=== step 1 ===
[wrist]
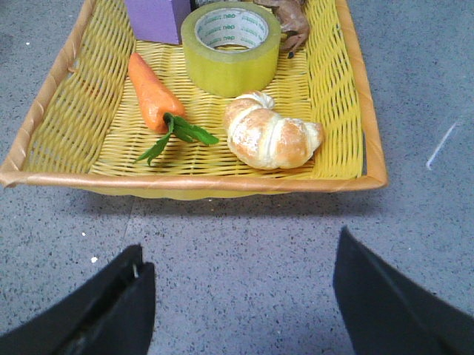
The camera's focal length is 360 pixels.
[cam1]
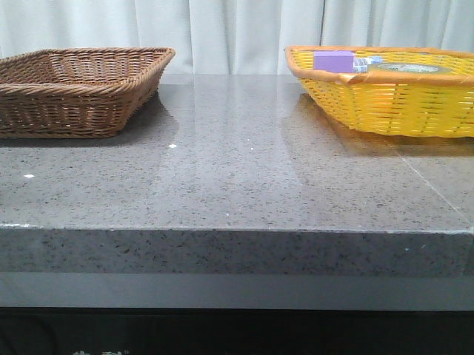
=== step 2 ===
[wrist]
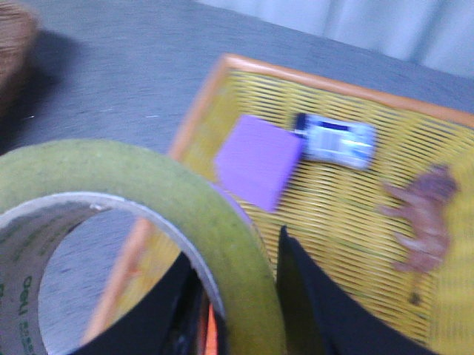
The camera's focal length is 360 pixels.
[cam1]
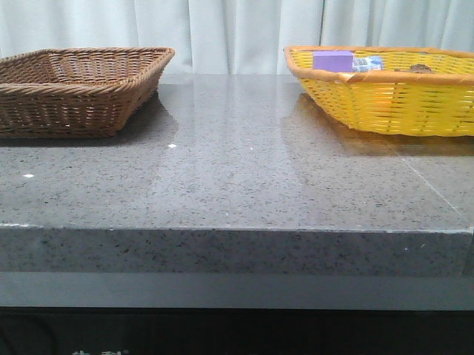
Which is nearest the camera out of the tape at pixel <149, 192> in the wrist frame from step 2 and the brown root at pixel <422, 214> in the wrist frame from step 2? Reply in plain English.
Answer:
The tape is closer to the camera.
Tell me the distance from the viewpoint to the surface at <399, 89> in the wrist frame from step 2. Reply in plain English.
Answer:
About 18.0 inches.
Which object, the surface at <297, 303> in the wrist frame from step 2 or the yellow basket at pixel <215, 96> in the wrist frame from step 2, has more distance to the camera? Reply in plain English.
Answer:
The yellow basket at pixel <215, 96> in the wrist frame from step 2, I'd say.
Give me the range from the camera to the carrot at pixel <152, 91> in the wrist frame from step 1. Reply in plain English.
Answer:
The depth is 14.1 inches.
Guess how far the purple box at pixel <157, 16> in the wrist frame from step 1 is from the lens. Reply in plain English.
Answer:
It's about 17.0 inches away.
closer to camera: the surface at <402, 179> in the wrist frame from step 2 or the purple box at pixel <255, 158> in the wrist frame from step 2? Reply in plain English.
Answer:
The purple box at pixel <255, 158> in the wrist frame from step 2 is in front.
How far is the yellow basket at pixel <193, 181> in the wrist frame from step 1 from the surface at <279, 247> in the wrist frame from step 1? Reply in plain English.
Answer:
Just about 4.3 inches.
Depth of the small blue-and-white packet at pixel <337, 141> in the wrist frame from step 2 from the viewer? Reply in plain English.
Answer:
Close to 14.3 inches.
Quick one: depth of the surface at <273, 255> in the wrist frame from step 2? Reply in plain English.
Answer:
Its depth is about 13.9 inches.
